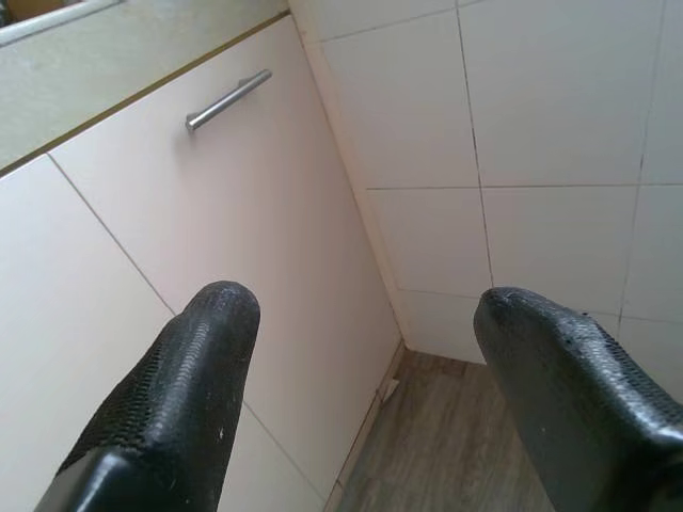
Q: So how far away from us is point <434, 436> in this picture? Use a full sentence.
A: Point <434, 436> is at a depth of 34.3 in.
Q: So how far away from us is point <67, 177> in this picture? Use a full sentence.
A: Point <67, 177> is at a depth of 14.7 in.
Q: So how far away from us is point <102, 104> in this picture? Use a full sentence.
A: Point <102, 104> is at a depth of 15.3 in.
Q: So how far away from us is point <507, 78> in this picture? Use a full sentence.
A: Point <507, 78> is at a depth of 21.1 in.
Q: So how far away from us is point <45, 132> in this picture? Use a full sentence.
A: Point <45, 132> is at a depth of 14.0 in.
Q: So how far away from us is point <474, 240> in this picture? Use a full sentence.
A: Point <474, 240> is at a depth of 29.3 in.
